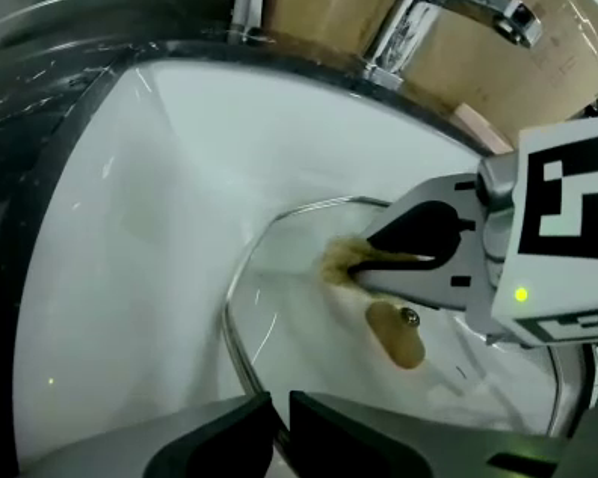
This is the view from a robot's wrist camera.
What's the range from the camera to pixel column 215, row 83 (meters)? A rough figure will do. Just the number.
0.16
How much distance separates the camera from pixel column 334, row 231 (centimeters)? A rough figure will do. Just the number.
28
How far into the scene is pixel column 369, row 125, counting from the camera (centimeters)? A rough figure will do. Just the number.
22
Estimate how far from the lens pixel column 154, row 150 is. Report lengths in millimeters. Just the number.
137
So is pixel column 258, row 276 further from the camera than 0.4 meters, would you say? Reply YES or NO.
NO.
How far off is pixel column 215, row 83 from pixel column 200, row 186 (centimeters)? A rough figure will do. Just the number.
8
